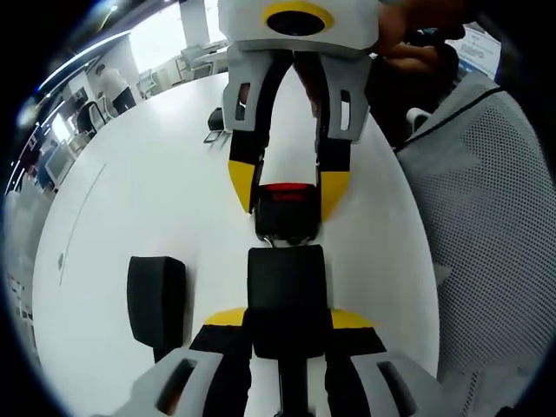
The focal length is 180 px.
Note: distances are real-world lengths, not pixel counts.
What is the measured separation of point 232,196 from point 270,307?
4.30 inches

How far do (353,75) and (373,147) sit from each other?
0.135 metres

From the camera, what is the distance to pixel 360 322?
7.9 cm

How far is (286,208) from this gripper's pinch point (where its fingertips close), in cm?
6.9

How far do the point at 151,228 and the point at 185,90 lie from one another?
432 millimetres

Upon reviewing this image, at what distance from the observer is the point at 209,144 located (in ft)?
0.687

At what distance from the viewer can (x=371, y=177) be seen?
17.6cm

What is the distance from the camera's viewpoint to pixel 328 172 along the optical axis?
0.123 meters

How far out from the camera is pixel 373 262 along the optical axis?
13.3cm

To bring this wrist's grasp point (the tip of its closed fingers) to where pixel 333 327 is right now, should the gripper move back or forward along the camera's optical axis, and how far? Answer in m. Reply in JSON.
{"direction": "back", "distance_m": 0.037}

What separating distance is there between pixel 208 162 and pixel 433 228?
264 millimetres

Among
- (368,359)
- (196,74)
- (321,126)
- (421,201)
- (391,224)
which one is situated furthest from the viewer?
(196,74)

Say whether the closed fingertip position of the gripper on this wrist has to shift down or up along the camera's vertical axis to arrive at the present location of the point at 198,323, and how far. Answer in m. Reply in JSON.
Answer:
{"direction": "down", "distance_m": 0.021}

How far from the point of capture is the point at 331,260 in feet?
0.447

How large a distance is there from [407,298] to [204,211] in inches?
7.64

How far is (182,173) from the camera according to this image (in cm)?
18.6

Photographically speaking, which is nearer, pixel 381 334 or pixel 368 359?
pixel 368 359

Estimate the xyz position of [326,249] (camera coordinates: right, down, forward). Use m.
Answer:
(0.032, 0.023, 0.141)

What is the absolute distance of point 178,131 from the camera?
0.774ft

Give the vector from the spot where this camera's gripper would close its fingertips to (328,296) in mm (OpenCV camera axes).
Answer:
(28, -3, 8)

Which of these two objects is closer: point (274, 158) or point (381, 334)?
point (381, 334)

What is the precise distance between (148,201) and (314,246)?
0.626 feet

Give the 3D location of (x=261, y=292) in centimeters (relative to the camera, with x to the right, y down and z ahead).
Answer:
(-1.4, 4.1, 9.9)

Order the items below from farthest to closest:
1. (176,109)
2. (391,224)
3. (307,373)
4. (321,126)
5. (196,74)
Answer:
(196,74), (176,109), (391,224), (321,126), (307,373)

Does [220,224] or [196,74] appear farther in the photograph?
[196,74]

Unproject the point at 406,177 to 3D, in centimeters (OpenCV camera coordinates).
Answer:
(15.3, -5.4, 19.3)

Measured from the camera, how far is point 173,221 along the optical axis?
6.14 inches
